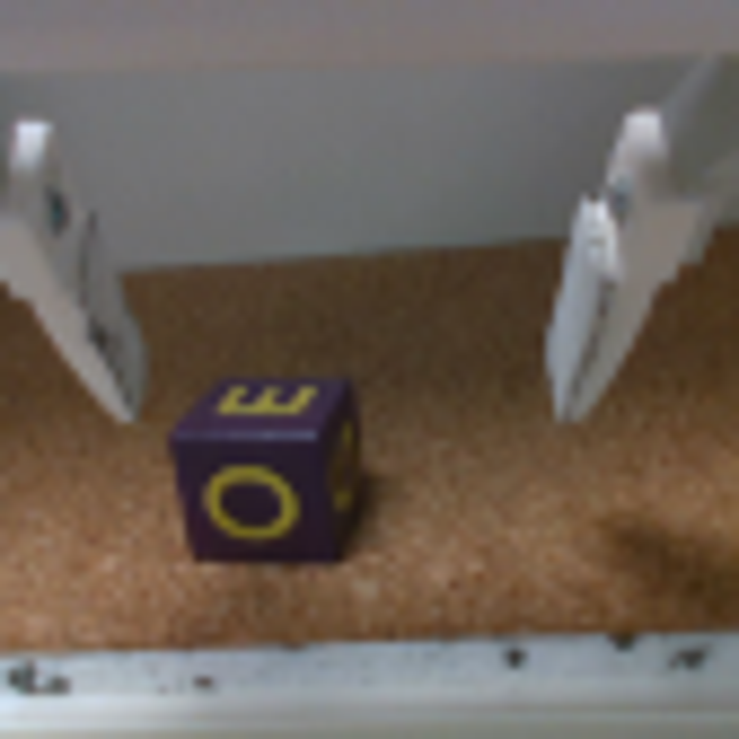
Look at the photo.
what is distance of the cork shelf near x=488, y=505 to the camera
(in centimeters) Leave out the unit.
23.1

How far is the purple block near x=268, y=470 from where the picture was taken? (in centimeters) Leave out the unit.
20.4

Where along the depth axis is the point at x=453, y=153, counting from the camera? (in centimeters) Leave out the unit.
48.2

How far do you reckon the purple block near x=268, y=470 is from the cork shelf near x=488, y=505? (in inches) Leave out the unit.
2.3

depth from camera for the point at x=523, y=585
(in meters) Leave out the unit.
0.199

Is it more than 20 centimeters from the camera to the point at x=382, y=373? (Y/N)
Y

